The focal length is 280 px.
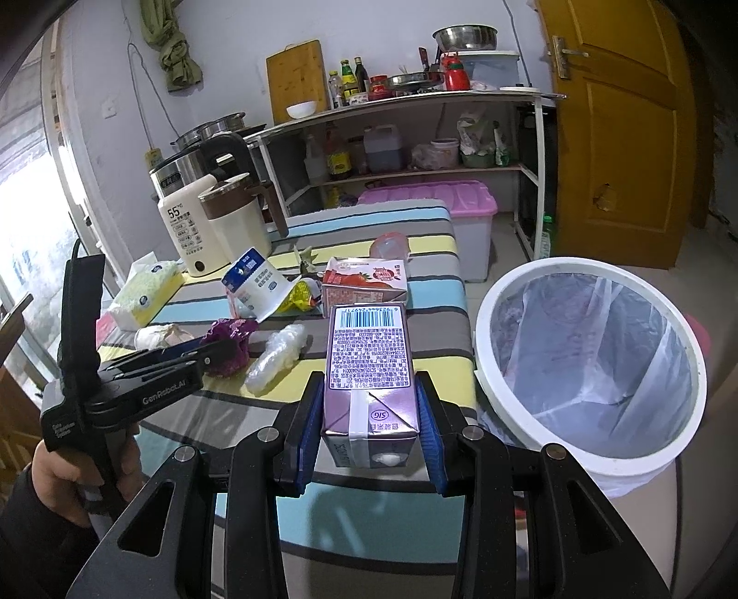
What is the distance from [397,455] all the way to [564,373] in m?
0.307

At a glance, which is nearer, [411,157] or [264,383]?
[264,383]

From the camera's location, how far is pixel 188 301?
383mm

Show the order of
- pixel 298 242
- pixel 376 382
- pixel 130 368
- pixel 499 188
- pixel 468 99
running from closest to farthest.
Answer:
1. pixel 376 382
2. pixel 130 368
3. pixel 298 242
4. pixel 468 99
5. pixel 499 188

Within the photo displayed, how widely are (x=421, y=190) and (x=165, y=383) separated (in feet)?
3.740

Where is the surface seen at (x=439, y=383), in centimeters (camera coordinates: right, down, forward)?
(5.2, 5.3, 19.4)

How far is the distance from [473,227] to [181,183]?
2.793 feet

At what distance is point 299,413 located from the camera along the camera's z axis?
88mm

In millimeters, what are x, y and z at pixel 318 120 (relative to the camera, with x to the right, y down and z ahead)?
(-181, -718, 890)

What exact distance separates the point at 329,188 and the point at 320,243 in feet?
3.456

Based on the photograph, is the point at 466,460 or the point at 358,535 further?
the point at 358,535

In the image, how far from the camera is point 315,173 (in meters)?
1.214

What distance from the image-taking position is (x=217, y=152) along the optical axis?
36.5 centimetres

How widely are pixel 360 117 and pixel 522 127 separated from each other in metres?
0.738

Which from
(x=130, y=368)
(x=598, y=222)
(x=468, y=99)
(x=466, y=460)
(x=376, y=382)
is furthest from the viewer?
(x=598, y=222)

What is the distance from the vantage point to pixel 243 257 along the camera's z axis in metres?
0.253

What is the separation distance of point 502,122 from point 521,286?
1.168 metres

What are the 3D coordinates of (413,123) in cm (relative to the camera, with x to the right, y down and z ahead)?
(21.6, -87.3, 110.7)

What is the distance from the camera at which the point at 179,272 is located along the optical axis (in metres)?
0.430

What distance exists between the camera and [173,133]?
1116 mm

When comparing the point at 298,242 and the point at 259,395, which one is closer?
the point at 259,395

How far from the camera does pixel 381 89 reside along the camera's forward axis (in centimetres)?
96.5

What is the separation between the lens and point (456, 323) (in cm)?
23.5
